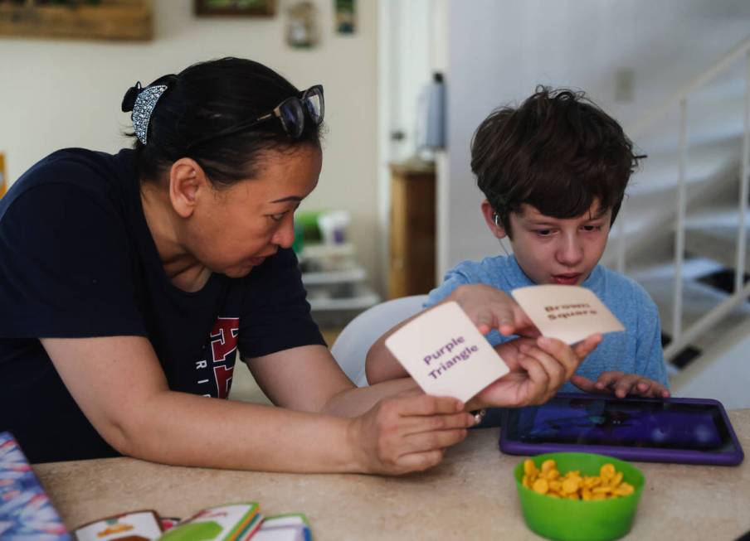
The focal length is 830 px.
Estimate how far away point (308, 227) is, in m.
5.035
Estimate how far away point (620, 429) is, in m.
1.080
